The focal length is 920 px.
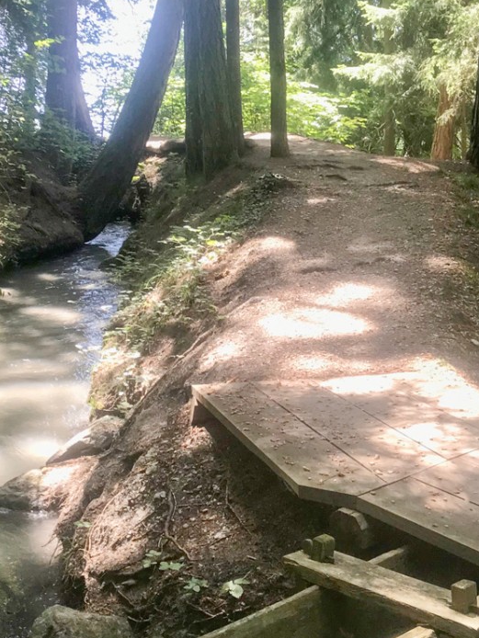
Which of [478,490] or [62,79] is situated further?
[62,79]

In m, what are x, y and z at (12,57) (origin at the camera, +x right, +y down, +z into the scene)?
(-4.34, -5.00, 17.06)

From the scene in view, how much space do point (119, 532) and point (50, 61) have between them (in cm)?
1484

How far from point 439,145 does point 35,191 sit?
8139mm

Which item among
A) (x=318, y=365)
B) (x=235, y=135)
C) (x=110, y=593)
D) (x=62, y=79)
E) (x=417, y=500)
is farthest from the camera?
(x=62, y=79)

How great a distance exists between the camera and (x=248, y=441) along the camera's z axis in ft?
17.9

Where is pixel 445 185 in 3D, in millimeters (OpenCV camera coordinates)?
(2751, -1801, 12265)

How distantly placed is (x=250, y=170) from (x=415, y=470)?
9.59m

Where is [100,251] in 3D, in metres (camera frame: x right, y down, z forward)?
(-2.69, -1.32, 17.62)

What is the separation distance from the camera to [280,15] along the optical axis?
44.0ft

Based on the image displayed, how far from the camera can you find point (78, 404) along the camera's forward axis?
1001cm

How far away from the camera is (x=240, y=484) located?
5685 mm

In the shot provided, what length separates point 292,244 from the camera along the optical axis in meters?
10.4

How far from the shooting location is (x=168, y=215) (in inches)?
603

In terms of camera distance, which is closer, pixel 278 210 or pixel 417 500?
pixel 417 500

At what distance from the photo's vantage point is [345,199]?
1225 centimetres

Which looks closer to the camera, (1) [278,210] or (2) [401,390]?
(2) [401,390]

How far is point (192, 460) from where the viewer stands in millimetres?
6063

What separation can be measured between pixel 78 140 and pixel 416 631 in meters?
17.0

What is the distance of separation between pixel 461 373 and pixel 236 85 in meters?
9.12

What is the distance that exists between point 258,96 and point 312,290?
14571mm

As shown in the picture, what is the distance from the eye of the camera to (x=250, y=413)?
5929mm

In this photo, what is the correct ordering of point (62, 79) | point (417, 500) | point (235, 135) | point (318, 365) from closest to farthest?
1. point (417, 500)
2. point (318, 365)
3. point (235, 135)
4. point (62, 79)
